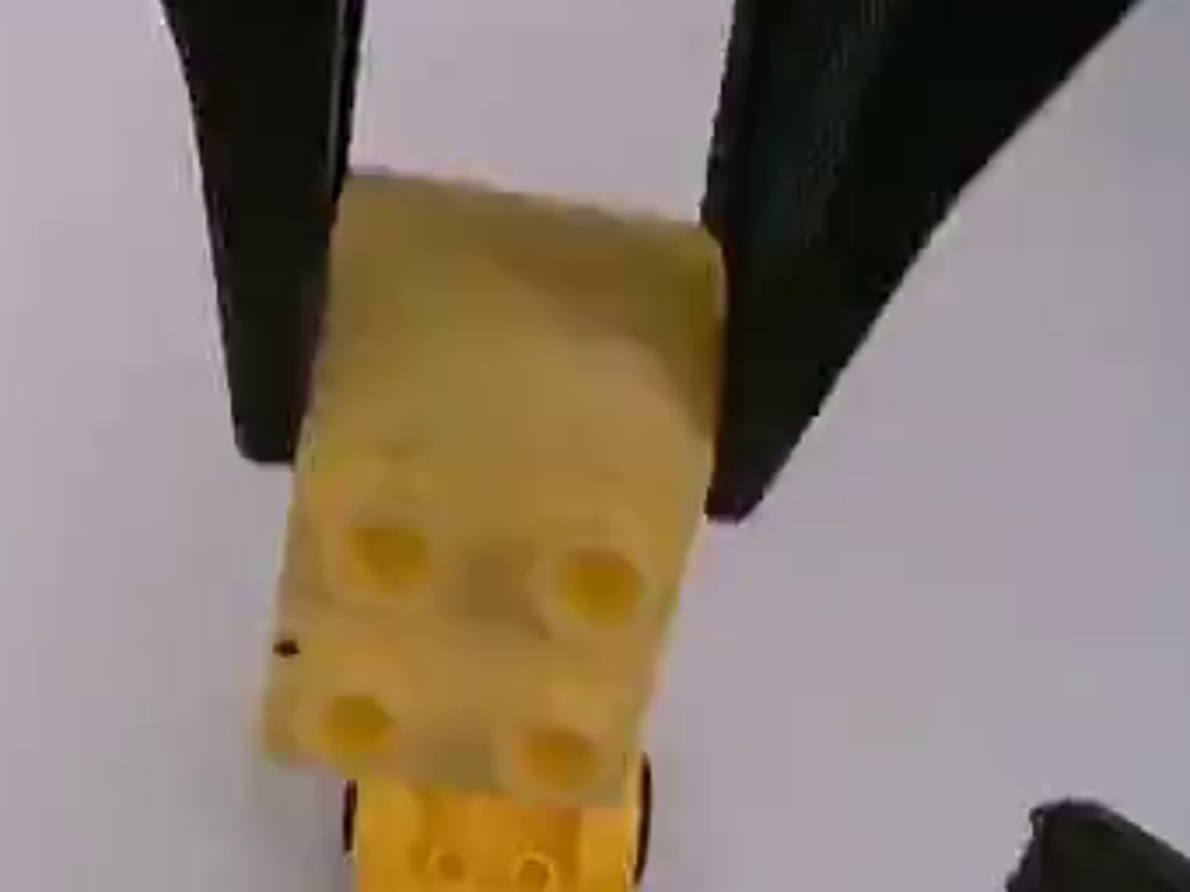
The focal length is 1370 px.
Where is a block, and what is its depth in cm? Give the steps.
Location: (512, 414)
Edge pixels: (451, 783), (546, 200)
Apparent span = sqrt((546 - 451)**2 + (783 - 200)**2) = 591 px
Real span ~ 4.6 cm
Depth = focal length * real span / apparent span = 1370 * 4.6 / 591 = 10.7 cm
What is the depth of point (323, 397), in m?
0.100
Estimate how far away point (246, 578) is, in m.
0.320
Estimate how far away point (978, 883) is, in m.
0.287
